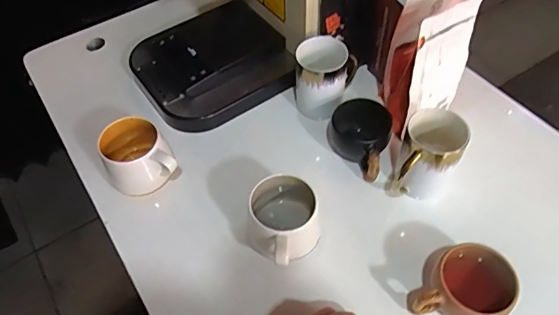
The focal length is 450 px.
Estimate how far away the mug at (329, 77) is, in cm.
65.2
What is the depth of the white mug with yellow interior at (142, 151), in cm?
59.9
